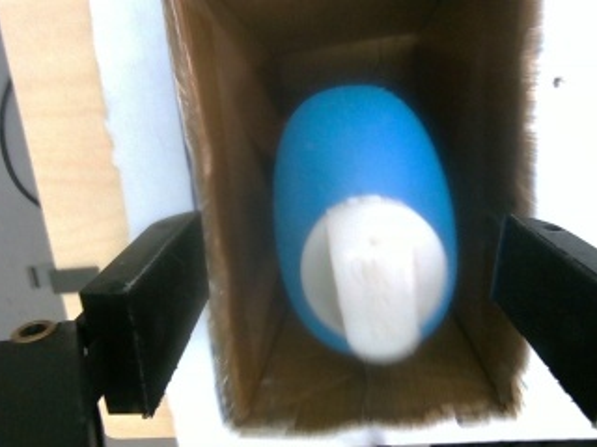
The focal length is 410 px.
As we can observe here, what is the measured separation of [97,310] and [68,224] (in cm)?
30.5

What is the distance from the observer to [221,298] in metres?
0.129

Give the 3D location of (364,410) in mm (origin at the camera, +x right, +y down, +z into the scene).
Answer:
(23, 64, 137)

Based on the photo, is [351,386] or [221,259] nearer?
[221,259]

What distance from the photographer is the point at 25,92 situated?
0.315 metres

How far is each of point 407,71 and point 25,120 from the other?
29.0cm

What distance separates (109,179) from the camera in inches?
12.51

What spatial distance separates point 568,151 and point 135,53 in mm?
300

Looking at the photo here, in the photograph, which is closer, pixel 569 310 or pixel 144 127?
pixel 569 310

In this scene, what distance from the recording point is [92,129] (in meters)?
0.311

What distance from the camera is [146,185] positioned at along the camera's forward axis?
0.303m

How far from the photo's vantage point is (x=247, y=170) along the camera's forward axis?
16.5 centimetres

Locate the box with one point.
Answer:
(362, 187)

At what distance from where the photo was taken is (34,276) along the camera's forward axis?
0.372 m

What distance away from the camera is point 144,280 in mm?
73

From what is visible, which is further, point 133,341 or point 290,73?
point 290,73

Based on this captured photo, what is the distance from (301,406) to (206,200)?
81 mm

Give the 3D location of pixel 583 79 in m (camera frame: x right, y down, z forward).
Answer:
(0.179, -0.091, 0.248)
